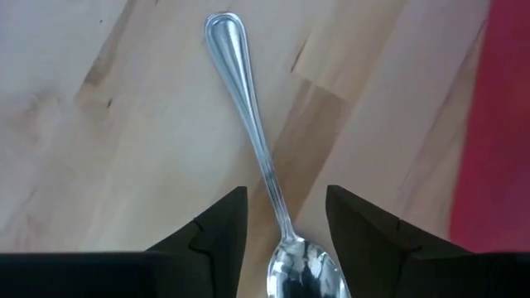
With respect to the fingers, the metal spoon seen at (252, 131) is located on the left.
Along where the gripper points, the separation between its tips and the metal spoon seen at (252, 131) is 4.0 centimetres.
